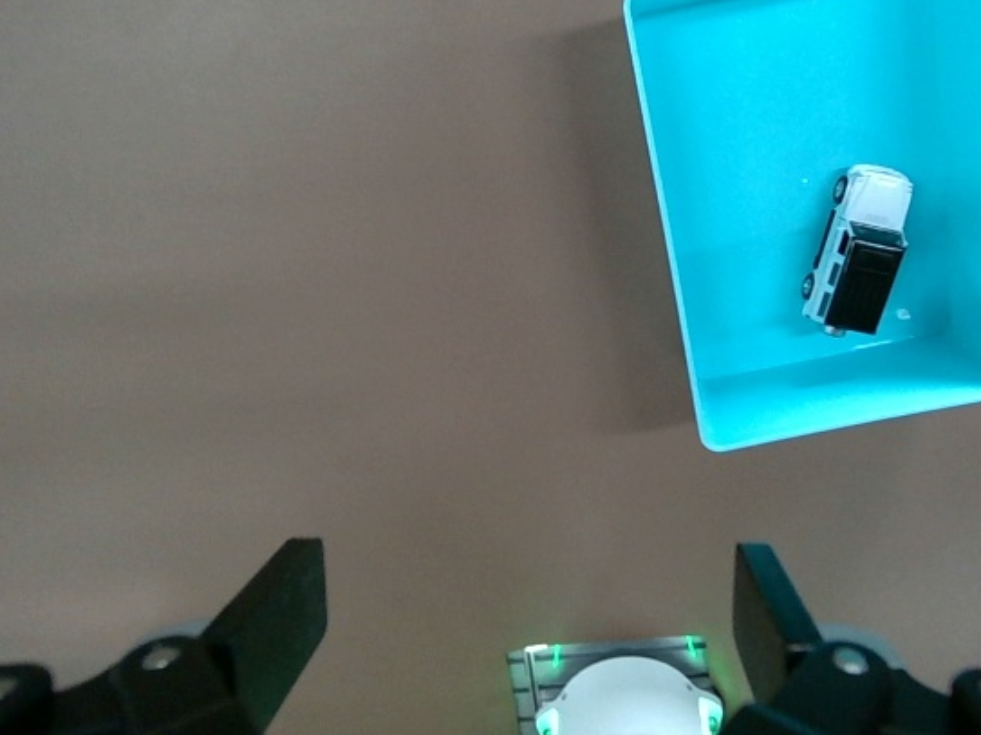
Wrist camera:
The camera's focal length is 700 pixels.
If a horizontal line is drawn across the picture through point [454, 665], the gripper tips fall above it.
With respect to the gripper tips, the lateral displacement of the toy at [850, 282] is 21.3cm right.
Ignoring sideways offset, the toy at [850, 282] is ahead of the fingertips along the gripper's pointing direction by 35.9cm.
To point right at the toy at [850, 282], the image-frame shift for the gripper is up.
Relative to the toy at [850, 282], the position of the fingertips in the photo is lower.
